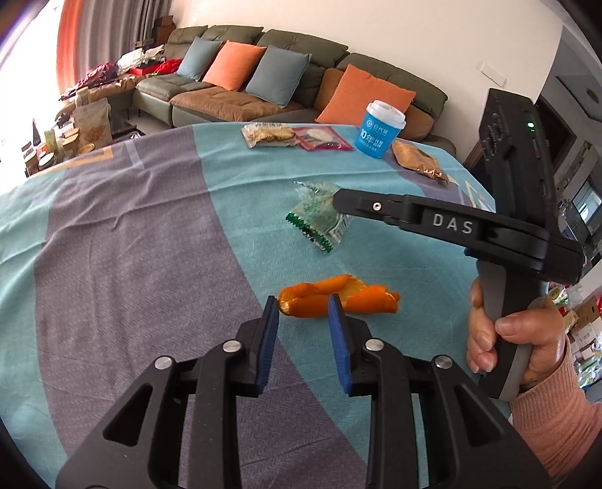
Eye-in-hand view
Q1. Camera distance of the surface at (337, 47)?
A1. 43.5 in.

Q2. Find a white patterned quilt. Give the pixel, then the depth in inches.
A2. Not in the image.

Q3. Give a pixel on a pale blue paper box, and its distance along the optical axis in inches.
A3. Pale blue paper box not visible.

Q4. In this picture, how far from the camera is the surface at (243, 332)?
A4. 3.5 in.

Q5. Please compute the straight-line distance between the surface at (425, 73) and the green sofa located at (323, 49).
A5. 26.8 in.

